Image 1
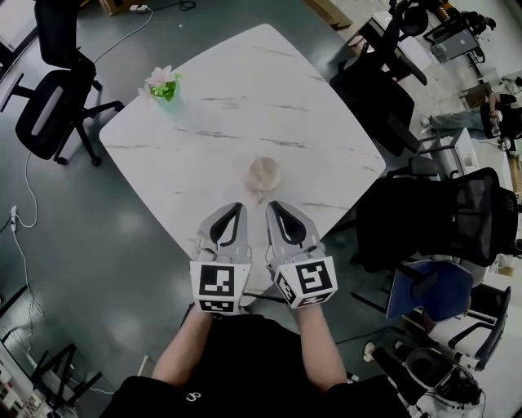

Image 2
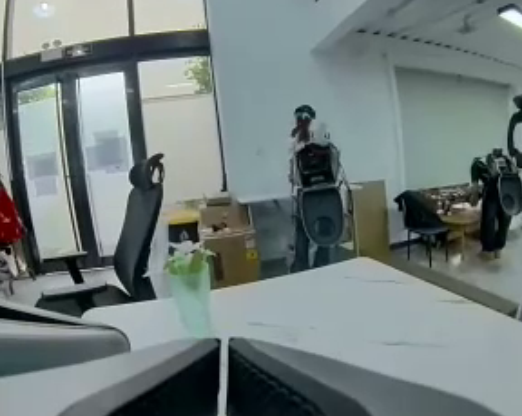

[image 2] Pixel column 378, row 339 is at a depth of 0.37 m.
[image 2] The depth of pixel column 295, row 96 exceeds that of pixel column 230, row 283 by 0.64 m.
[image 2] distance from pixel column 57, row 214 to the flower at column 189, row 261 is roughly 3.17 m
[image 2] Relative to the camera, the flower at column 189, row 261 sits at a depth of 0.45 m.
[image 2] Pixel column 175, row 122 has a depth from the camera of 2.94 m.
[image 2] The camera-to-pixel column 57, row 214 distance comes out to 2.68 m.
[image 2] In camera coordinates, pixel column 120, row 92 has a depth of 2.72 m.
